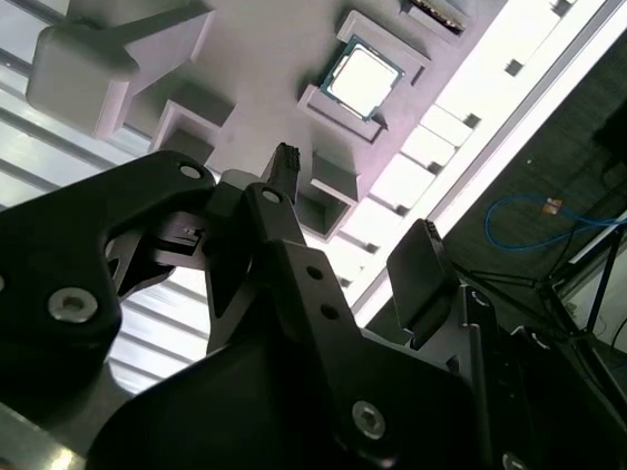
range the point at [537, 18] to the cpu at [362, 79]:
110 mm
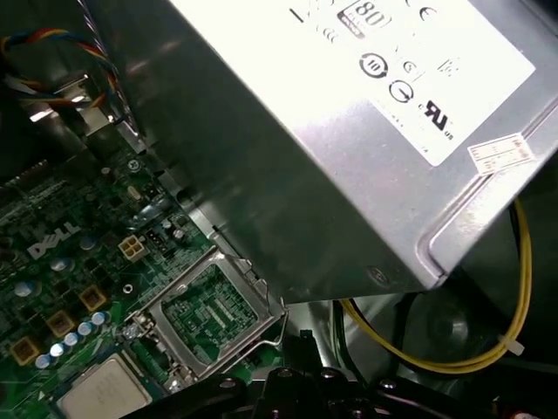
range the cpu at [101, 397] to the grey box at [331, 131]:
170 mm
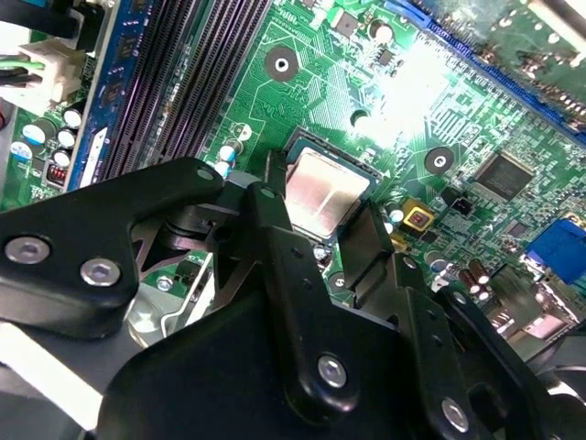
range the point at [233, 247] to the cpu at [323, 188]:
55 mm
